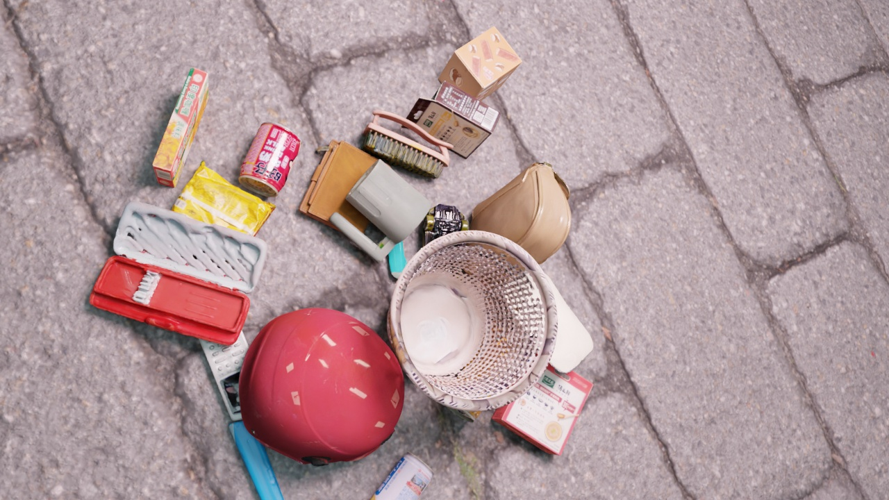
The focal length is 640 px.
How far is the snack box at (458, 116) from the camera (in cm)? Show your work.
Edges: (418, 98), (481, 144)
True size ≈ 12.4 cm
Size in the image = √((481 - 418)² + (144 - 98)²) = 78 px
Distance from the camera = focal length · true size / size in the image = 640 · 12.4 / 78 = 101.7 cm
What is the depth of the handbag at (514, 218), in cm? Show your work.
Edges: (469, 229), (552, 168)
True size ≈ 15.7 cm
Size in the image = √((552 - 469)² + (229 - 168)²) = 103 px
Distance from the camera = focal length · true size / size in the image = 640 · 15.7 / 103 = 97.6 cm
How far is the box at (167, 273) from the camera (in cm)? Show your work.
Edges: (106, 261), (249, 307)
True size ≈ 20.4 cm
Size in the image = √((249 - 106)² + (307 - 261)²) = 150 px
Distance from the camera = focal length · true size / size in the image = 640 · 20.4 / 150 = 87.0 cm
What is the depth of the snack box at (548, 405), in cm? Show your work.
Edges: (574, 371), (530, 443)
True size ≈ 13.3 cm
Size in the image = √((574 - 530)² + (443 - 371)²) = 84 px
Distance from the camera = focal length · true size / size in the image = 640 · 13.3 / 84 = 101.3 cm
